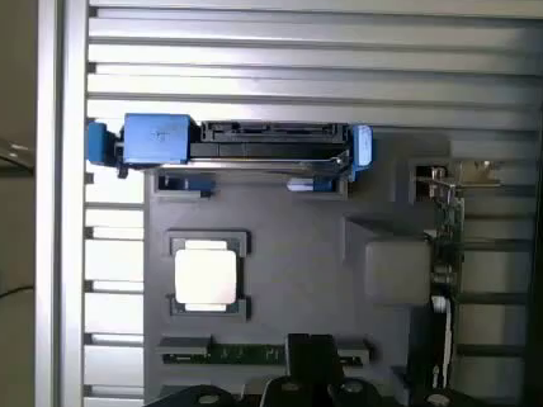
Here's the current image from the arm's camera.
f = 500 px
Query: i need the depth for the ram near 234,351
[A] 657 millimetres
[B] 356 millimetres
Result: [B] 356 millimetres
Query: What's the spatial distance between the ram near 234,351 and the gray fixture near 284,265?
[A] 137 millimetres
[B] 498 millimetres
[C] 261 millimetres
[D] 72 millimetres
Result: [D] 72 millimetres
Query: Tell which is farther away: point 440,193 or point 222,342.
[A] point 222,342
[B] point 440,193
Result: [A] point 222,342
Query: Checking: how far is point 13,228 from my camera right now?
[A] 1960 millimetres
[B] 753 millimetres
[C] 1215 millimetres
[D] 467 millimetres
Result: [C] 1215 millimetres
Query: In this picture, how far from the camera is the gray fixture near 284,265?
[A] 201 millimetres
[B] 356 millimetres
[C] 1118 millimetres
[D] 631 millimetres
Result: [B] 356 millimetres
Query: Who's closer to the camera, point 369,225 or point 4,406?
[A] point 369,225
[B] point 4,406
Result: [A] point 369,225
